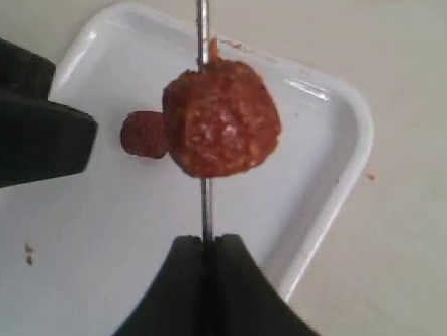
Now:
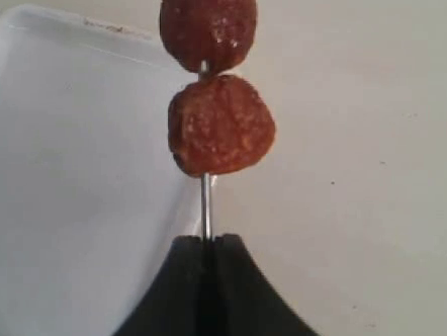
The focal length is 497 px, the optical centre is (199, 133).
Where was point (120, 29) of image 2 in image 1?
[238, 46]
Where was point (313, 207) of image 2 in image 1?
[442, 268]
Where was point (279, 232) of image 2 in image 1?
[400, 286]
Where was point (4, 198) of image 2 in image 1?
[84, 196]
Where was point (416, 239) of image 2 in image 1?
out of view
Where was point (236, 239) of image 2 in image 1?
on the gripper
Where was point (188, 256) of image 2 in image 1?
on the gripper
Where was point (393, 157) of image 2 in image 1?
out of view
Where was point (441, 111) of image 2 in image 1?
out of view
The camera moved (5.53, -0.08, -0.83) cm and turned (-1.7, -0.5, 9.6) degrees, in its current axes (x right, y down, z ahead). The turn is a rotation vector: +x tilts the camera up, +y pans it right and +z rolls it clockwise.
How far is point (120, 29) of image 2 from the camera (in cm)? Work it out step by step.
In image 1: (238, 46)
Lens distortion: small
Without the rotation = (238, 46) rotated by (1.7, 0.5, -9.6) degrees = (226, 25)
Shift in x = 226 - 120 = 106 px
Pixels from centre = 226 - 199 = 27 px
Depth = (focal length * move right - pixels from centre * move ahead) / shift = (497 * 5.53 - 27 * (-0.83)) / 106 = (2748.41 - (-22.41)) / 106 = 2770.82 / 106 = 26.1 cm
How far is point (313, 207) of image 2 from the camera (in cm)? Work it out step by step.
In image 1: (442, 268)
Lens distortion: small
Without the rotation = (442, 268) rotated by (1.7, 0.5, -9.6) degrees = (464, 210)
Shift in x = 464 - 313 = 151 px
Pixels from centre = 464 - 199 = 265 px
Depth = (focal length * move right - pixels from centre * move ahead) / shift = (497 * 5.53 - 265 * (-0.83)) / 151 = (2748.41 - (-219.95)) / 151 = 2968.36 / 151 = 19.7 cm
